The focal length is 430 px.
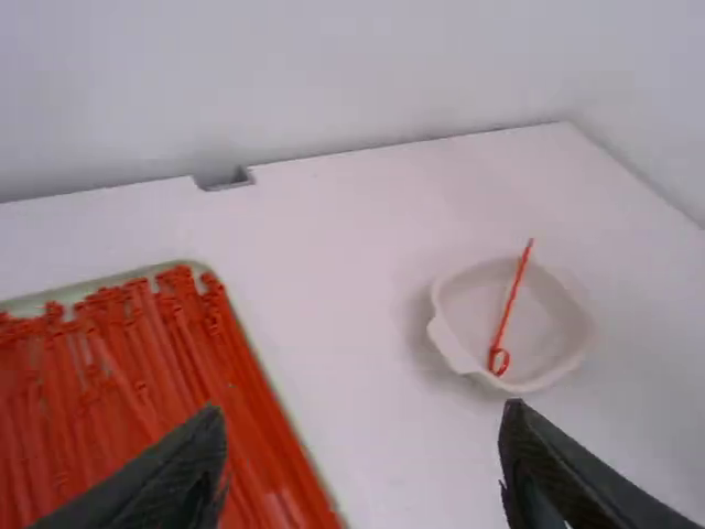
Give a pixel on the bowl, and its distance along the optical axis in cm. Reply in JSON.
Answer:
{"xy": [451, 341], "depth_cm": 39.4}

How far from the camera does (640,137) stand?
0.859 metres

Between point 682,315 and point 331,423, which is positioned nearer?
point 331,423

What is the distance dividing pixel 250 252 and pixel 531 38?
581mm

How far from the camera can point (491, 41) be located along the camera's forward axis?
0.641 metres

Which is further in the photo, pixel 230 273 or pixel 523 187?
pixel 523 187

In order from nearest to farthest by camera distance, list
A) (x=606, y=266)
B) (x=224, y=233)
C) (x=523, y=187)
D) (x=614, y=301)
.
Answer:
(x=224, y=233)
(x=614, y=301)
(x=606, y=266)
(x=523, y=187)

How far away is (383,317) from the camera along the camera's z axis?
1.443ft

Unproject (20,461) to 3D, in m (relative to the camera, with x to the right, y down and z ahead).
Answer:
(-0.215, 0.121, 0.269)

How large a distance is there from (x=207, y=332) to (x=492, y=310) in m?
0.310

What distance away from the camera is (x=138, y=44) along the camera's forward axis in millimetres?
376

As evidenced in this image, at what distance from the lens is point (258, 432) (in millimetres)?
322

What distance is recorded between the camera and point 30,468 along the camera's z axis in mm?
268

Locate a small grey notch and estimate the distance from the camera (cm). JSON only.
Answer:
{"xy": [226, 180], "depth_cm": 53.9}

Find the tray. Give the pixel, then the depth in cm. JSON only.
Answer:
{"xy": [249, 332], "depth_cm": 38.3}

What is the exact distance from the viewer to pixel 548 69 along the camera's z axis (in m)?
0.784

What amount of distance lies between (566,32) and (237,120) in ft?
1.959

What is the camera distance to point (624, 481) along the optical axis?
62mm

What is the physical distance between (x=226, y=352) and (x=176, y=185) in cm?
21.9

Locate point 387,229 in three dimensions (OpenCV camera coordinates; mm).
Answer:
(31, -48, 530)
